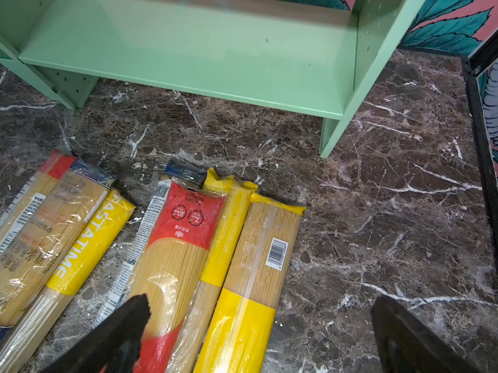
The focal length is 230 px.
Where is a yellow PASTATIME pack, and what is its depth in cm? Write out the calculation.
Location: (86, 252)
Edge pixels: (79, 236), (103, 253)
Apparent span = √((103 - 79)² + (253 - 236)²) = 29 px
True span ≈ 4.2 cm
Distance from the camera = focal length × true span / apparent span = 230 × 4.2 / 29 = 33.3 cm
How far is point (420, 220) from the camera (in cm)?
37.4
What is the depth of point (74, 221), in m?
0.33
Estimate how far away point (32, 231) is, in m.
0.31
